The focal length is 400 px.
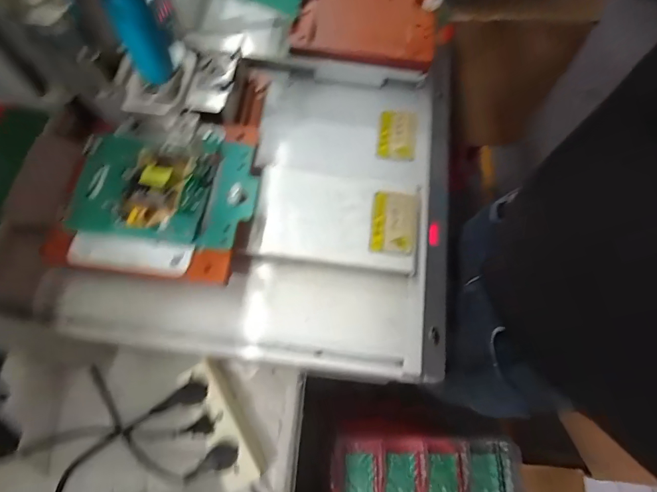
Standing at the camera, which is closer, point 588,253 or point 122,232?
point 588,253

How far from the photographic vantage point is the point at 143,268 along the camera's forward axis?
429 mm

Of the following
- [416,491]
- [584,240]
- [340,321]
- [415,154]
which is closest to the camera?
[584,240]

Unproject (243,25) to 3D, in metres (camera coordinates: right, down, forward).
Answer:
(-0.128, -0.330, 0.597)

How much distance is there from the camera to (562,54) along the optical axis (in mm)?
790

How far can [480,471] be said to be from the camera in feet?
2.62

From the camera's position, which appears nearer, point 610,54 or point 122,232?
point 122,232

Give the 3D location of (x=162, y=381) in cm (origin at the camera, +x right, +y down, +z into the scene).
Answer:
(-24.1, 19.8, 58.1)

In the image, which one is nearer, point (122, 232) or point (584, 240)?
point (584, 240)

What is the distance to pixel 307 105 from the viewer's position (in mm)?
592

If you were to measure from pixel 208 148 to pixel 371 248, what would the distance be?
0.22 meters

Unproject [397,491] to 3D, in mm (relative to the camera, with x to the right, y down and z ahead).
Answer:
(136, 483, 784)

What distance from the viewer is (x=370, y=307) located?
0.48 metres

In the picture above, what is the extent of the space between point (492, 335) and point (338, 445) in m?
0.43

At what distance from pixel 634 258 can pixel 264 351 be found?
381 millimetres

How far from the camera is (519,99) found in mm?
861

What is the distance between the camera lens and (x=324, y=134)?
0.58 m

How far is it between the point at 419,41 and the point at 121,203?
43.3 cm

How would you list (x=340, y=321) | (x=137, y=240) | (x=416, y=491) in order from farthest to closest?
(x=416, y=491)
(x=340, y=321)
(x=137, y=240)

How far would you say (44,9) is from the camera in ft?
0.78

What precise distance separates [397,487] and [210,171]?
0.70 metres

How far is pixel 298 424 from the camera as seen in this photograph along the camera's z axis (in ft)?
1.89

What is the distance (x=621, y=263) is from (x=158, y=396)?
59.8 cm
